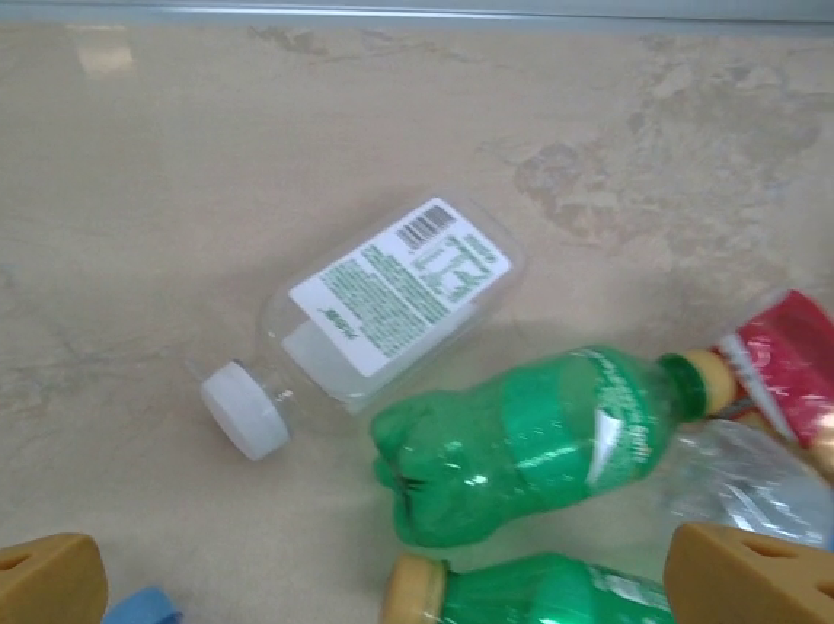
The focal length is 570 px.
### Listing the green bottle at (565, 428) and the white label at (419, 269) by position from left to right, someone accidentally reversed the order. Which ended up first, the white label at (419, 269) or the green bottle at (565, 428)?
the green bottle

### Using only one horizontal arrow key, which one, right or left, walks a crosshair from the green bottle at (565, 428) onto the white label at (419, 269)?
left

